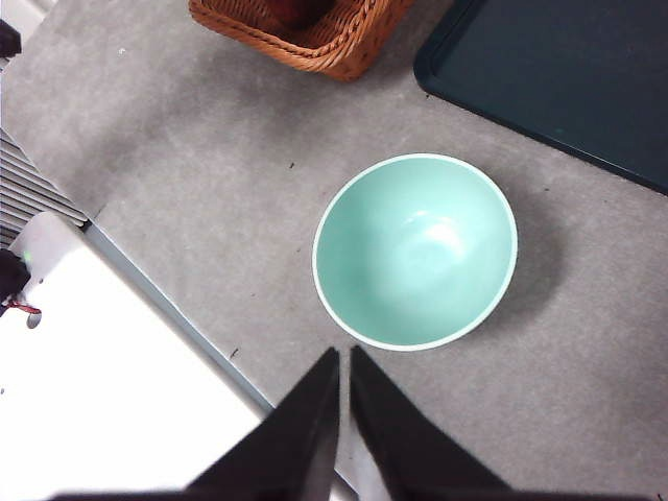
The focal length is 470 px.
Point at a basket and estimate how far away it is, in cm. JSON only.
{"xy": [341, 44], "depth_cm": 33.5}
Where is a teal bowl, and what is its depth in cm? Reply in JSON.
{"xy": [415, 242], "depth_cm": 32.8}
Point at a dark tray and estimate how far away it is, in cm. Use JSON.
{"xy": [567, 72], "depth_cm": 32.4}
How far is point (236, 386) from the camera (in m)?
0.35
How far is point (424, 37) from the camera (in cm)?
38.4
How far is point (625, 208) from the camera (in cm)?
28.6
